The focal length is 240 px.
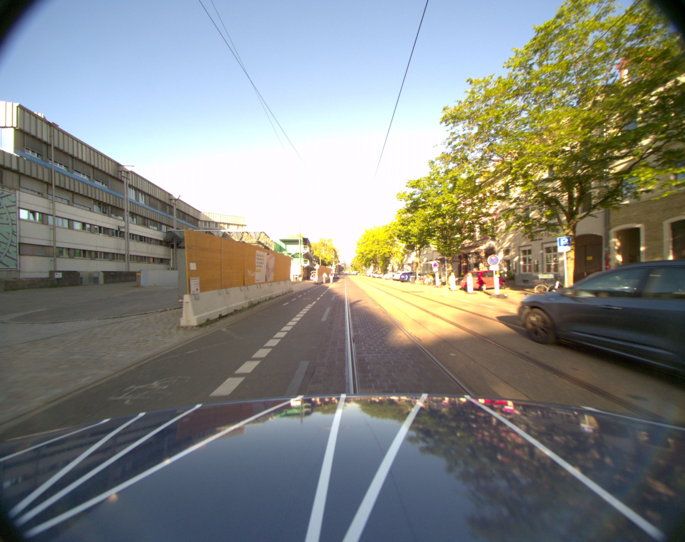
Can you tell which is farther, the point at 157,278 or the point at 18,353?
the point at 157,278

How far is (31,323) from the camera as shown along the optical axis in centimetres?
829

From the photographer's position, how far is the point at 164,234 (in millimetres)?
41085

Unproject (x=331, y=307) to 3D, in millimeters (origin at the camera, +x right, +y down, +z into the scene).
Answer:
(-578, 1614, 11576)

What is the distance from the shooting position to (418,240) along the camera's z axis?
90.4 feet

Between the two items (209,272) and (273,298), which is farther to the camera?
(273,298)

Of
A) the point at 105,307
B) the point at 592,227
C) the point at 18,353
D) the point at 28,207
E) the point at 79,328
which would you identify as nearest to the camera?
the point at 18,353

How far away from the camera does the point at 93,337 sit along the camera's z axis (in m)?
6.53

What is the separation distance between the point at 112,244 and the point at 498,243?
44464 millimetres

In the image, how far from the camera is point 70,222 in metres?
25.0

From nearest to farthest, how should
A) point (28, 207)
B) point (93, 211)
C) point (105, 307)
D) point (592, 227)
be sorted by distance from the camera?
point (105, 307) → point (592, 227) → point (28, 207) → point (93, 211)

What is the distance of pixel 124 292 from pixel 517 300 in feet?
87.1

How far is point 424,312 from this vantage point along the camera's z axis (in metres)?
10.2

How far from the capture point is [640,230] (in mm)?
12207

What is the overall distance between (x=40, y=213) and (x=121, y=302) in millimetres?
19460

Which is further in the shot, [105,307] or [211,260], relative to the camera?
[105,307]

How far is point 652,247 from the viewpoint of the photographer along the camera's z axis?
1173cm

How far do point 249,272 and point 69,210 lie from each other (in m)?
27.5

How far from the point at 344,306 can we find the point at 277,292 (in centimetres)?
674

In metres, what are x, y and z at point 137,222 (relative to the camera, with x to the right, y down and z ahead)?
(-29.91, -7.35, 34.79)

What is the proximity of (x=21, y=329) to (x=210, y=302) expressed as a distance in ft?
18.7

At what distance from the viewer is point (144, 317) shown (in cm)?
934

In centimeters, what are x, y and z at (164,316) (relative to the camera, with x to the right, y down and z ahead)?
(-721, 172, 966)
